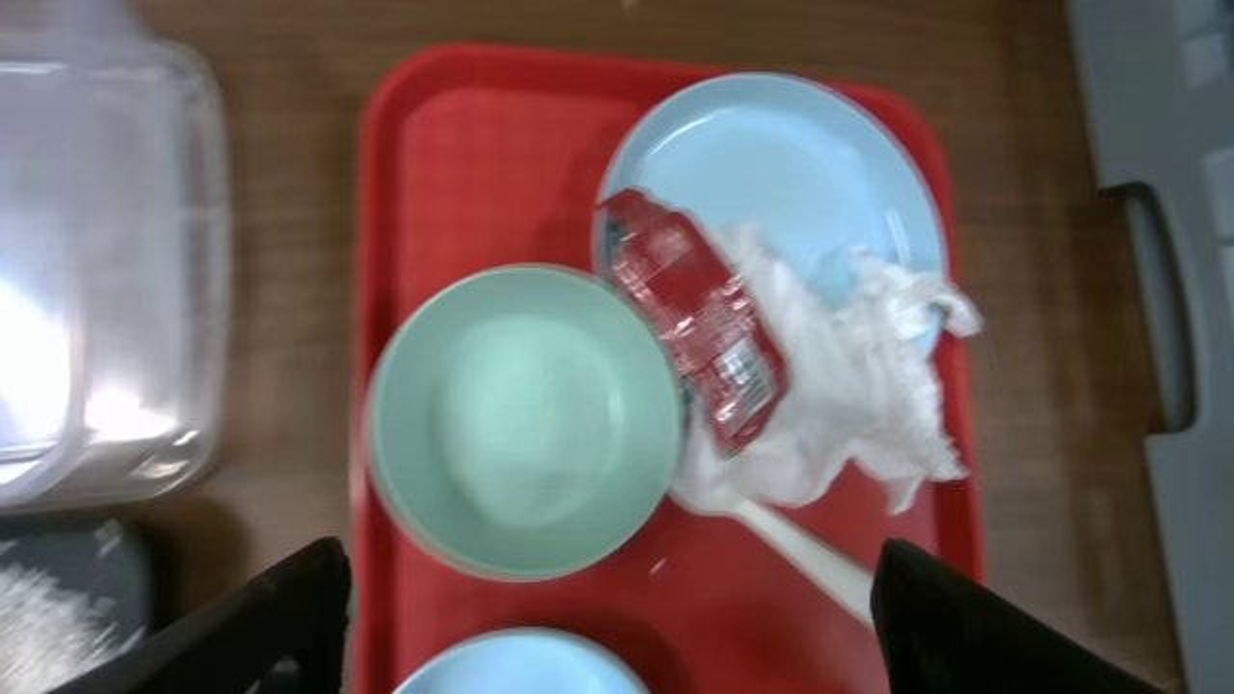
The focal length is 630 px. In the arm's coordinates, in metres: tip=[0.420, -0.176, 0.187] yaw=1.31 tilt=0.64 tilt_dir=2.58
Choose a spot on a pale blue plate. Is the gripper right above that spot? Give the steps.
Pale blue plate: pixel (760, 153)
Spot straight below the gripper: (523, 486)
Offset right in the picture ≈ 0.118 m
Offset up in the picture ≈ 0.169 m
Picture right, in the arm's axes = (cos(yaw), sin(yaw)) = (cos(1.31), sin(1.31)) = (0.258, 0.966)
Picture up, in the arm's axes = (-sin(yaw), cos(yaw)) = (-0.966, 0.258)
Move = offset right · picture right + offset up · picture up = 0.118 · (0.258, 0.966) + 0.169 · (-0.966, 0.258) = (-0.133, 0.158) m
Goal = tip + move = (0.420, -0.176) + (-0.133, 0.158) = (0.287, -0.018) m
Distance to move = √((-0.133)² + 0.158²) = 0.207 m
Lined up (within 0.02 m)? 0.207 ≥ 0.02, so no
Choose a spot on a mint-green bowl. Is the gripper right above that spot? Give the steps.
Mint-green bowl: pixel (525, 396)
Spot straight below the gripper: (523, 486)
Offset right in the picture ≈ 0.000 m
Offset up in the picture ≈ 0.040 m
Picture right, in the arm's axes = (cos(yaw), sin(yaw)) = (cos(1.31), sin(1.31)) = (0.258, 0.966)
Picture up, in the arm's axes = (-sin(yaw), cos(yaw)) = (-0.966, 0.258)
Move = offset right · picture right + offset up · picture up = 0.000 · (0.258, 0.966) + 0.040 · (-0.966, 0.258) = (-0.039, 0.010) m
Goal = tip + move = (0.420, -0.176) + (-0.039, 0.010) = (0.381, -0.166) m
Distance to move = √((-0.039)² + 0.010²) = 0.040 m
Lined up (within 0.02 m)? 0.040 ≥ 0.02, so no
